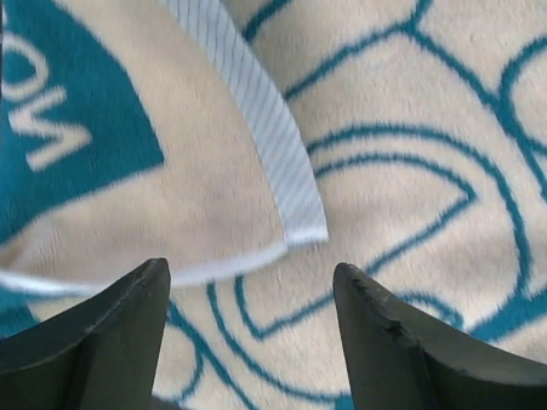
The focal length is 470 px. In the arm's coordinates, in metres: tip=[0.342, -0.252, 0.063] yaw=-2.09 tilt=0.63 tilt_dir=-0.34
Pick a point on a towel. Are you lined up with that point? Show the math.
Towel: pixel (454, 62)
Going straight down, the gripper lands at: (268, 232)
Gap right in the image ≈ 0.066 m
Gap up in the image ≈ 0.068 m
Image right, in the arm's axes = (cos(yaw), sin(yaw)) = (cos(-2.09), sin(-2.09)) = (-0.496, -0.868)
Image up, in the arm's axes = (-sin(yaw), cos(yaw)) = (0.868, -0.496)
Move = gap right × image right + gap up × image up = 0.066 × (-0.496, -0.868) + 0.068 × (0.868, -0.496) = (0.026, -0.091) m
Goal = tip + move = (0.342, -0.252) + (0.026, -0.091) = (0.368, -0.343) m
Distance to move = √(0.026² + (-0.091)²) = 0.095 m
Lined up (within 0.02 m)? 0.095 ≥ 0.02, so no
